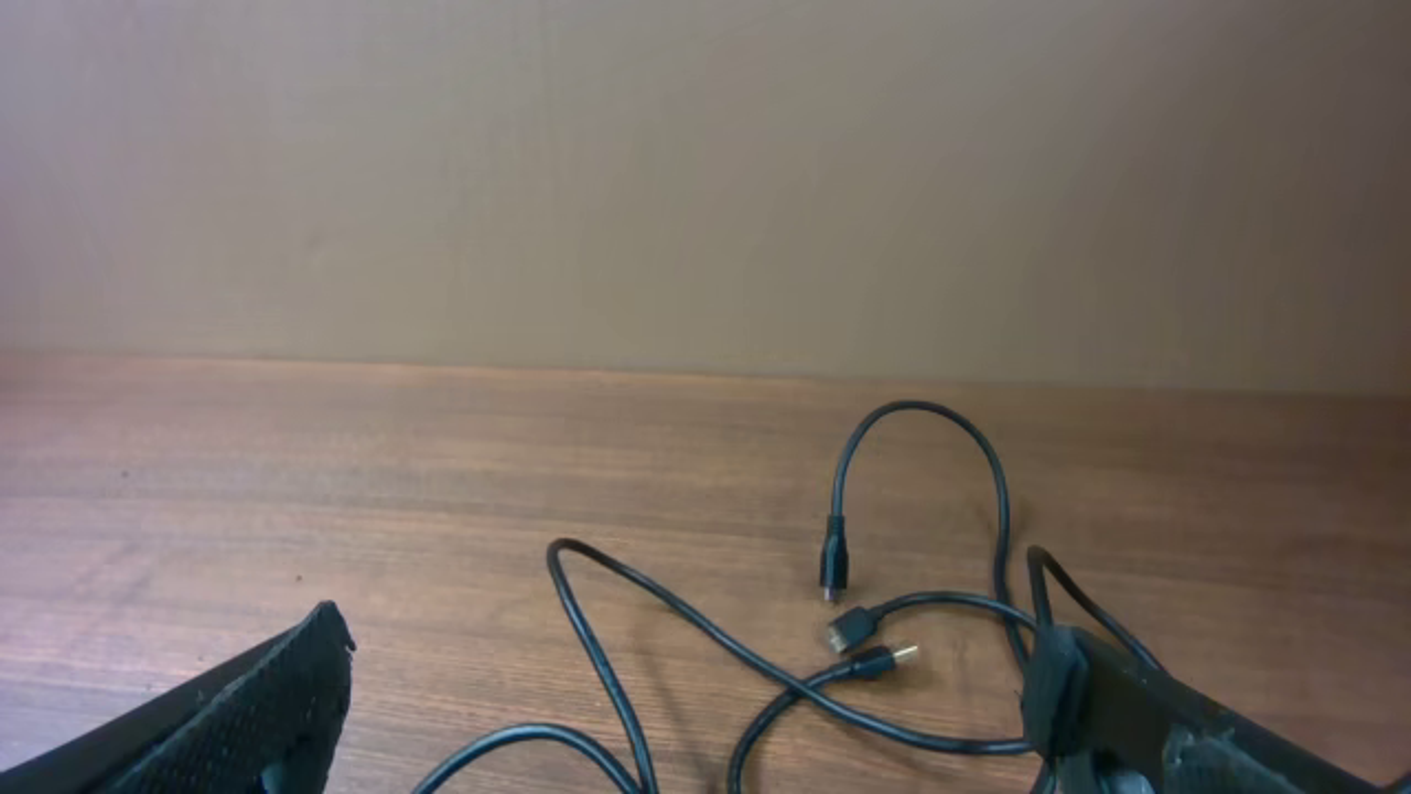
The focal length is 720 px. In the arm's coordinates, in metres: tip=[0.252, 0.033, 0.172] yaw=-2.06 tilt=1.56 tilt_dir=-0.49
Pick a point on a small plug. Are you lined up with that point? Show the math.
Small plug: pixel (834, 541)
Spot straight below the gripper: below the image
Offset right in the image ~ 0.067 m
Offset up in the image ~ 0.237 m
Image right, in the arm's axes = (cos(yaw), sin(yaw)) = (cos(-2.06), sin(-2.06)) = (-0.470, -0.883)
Image up, in the arm's axes = (-sin(yaw), cos(yaw)) = (0.883, -0.470)
Move = offset right * image right + offset up * image up = 0.067 * (-0.470, -0.883) + 0.237 * (0.883, -0.470) = (0.178, -0.171) m
New position = tip + move = (0.252, 0.033) + (0.178, -0.171) = (0.430, -0.138) m
Distance to move = sqrt(0.178**2 + (-0.171)**2) = 0.247 m
Lined up (within 0.02 m)? 0.247 >= 0.02, so no
